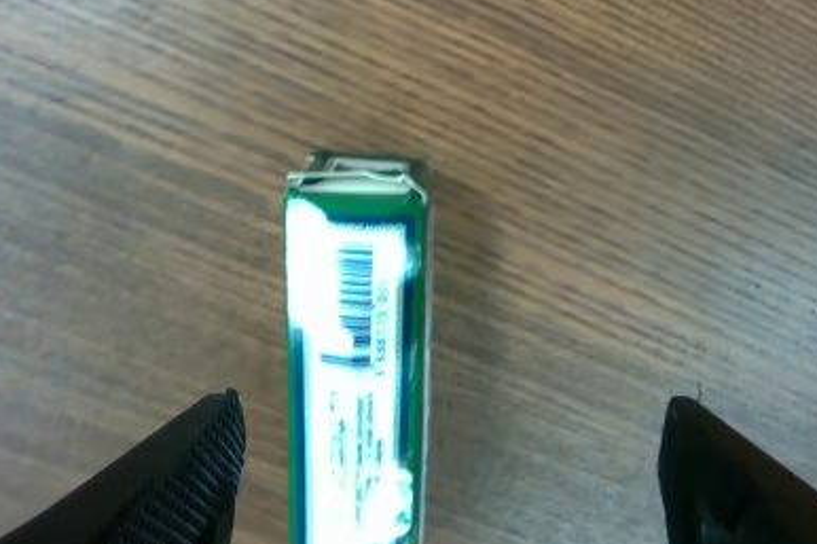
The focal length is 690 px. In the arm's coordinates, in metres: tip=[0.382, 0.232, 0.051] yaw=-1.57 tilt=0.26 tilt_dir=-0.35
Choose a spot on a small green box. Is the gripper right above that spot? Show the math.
Small green box: at (356, 202)
Where the gripper would land: (436, 343)
Error right in the image ≈ -0.013 m
Error up in the image ≈ 0.026 m
Image right, in the arm's axes = (cos(yaw), sin(yaw)) = (cos(-1.57), sin(-1.57)) = (0.001, -1.000)
Image up, in the arm's axes = (-sin(yaw), cos(yaw)) = (1.000, 0.001)
Move = error right * image right + error up * image up = -0.013 * (0.001, -1.000) + 0.026 * (1.000, 0.001) = (0.026, 0.013) m
New position = tip + move = (0.382, 0.232) + (0.026, 0.013) = (0.408, 0.245) m
Length of the move = sqrt(0.026^2 + 0.013^2) = 0.029 m
Lined up (within 0.02 m)? 0.029 >= 0.02, so no
